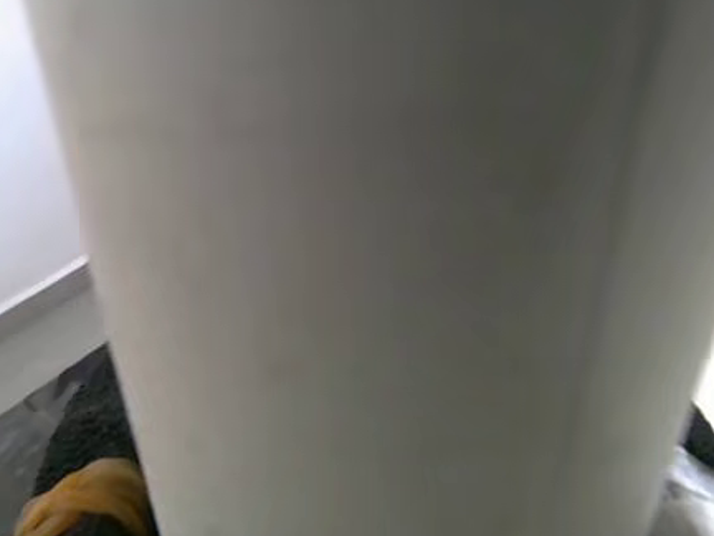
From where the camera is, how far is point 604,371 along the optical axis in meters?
0.06

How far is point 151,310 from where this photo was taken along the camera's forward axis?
0.205ft

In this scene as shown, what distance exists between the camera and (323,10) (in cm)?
5.1

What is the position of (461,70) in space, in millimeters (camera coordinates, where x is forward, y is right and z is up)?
(53, 8, 16)

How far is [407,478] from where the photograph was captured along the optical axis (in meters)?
0.07

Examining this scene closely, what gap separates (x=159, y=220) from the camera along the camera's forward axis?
5.9cm

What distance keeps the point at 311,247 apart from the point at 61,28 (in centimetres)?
3.1

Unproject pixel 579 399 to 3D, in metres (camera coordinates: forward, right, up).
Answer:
(0.064, 0.020, -0.012)

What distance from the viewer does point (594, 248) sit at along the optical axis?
59 mm

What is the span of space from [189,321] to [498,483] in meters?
0.03

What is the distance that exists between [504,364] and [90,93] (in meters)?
0.04

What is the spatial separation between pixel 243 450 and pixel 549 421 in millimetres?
29

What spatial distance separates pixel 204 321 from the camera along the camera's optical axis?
6.1cm

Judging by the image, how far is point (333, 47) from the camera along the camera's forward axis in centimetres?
5.2

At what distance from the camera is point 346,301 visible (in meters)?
0.06

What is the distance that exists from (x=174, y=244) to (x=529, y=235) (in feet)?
0.10

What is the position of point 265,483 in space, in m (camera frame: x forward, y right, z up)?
(0.065, -0.009, -0.021)

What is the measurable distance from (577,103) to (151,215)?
38 mm
